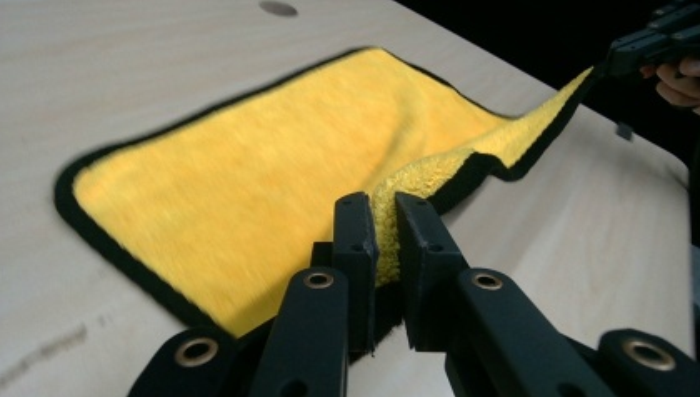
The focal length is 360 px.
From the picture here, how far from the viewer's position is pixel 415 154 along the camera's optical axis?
31.7 centimetres

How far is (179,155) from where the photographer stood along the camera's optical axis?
24.3cm

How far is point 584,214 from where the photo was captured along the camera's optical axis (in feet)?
1.067

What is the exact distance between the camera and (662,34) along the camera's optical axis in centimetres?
31.8

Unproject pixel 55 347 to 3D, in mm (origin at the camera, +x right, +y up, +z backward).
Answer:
(-124, -63, -150)

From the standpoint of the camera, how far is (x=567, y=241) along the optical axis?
0.292 metres

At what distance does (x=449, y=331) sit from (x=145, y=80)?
1.011 ft

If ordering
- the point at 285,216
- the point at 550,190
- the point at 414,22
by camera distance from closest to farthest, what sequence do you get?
the point at 285,216, the point at 550,190, the point at 414,22

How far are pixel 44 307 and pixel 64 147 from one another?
0.110 m

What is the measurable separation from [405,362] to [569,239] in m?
0.191

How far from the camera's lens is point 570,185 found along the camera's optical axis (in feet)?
1.159

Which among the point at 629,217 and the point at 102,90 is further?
the point at 629,217

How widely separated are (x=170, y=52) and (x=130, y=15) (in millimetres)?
77

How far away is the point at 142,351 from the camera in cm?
15.8

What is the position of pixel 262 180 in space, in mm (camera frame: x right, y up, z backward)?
(-60, 12, -248)

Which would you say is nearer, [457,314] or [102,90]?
[457,314]

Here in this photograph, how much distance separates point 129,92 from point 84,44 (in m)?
0.081

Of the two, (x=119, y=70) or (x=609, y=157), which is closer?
(x=119, y=70)

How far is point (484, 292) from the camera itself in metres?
0.067

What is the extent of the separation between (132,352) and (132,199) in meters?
0.091

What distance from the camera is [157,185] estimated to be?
22.1 cm

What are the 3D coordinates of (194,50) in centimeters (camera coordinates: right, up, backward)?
(-14.8, 14.0, -34.1)

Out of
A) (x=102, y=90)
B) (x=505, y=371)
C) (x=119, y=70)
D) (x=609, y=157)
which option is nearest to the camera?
(x=505, y=371)
